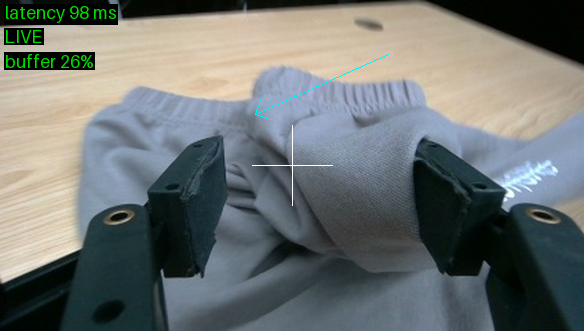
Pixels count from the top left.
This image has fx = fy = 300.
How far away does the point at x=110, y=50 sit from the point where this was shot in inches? 12.4 inches
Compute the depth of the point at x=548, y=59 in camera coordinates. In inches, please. 20.4 inches
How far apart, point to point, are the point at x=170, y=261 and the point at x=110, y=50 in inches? 12.7 inches
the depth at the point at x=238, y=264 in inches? 6.0 inches
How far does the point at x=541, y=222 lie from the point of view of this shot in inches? 2.5 inches
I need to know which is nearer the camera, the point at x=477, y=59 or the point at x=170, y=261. the point at x=170, y=261
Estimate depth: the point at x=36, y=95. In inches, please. 9.5 inches
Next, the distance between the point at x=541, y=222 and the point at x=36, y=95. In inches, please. 12.8 inches
